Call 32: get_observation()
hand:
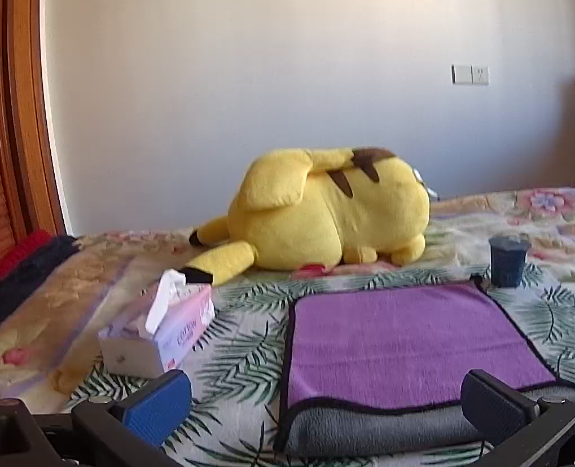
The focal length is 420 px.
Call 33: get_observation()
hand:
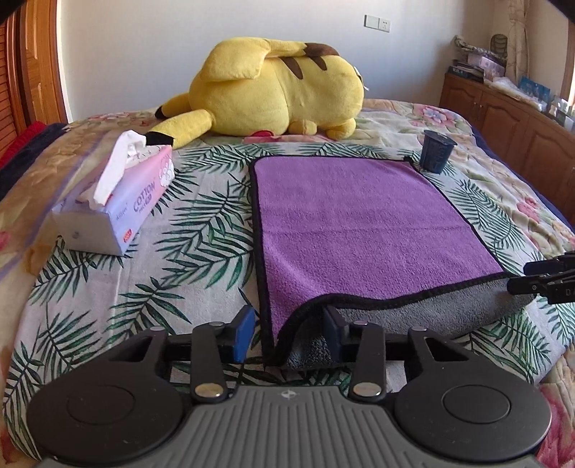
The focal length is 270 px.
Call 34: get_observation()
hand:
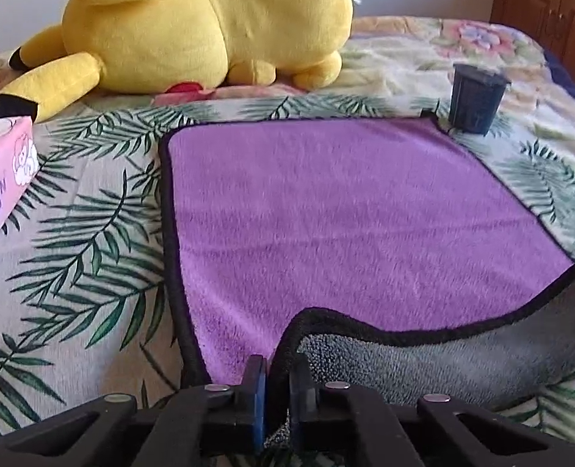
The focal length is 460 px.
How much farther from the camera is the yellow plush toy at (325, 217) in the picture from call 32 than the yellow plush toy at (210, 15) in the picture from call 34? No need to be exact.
25 cm.
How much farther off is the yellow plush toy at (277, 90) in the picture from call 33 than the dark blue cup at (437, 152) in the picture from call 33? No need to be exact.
7 cm.
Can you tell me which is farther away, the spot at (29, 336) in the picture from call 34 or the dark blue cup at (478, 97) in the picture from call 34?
The dark blue cup at (478, 97) in the picture from call 34.
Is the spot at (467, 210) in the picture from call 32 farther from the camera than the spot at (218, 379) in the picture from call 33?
Yes.
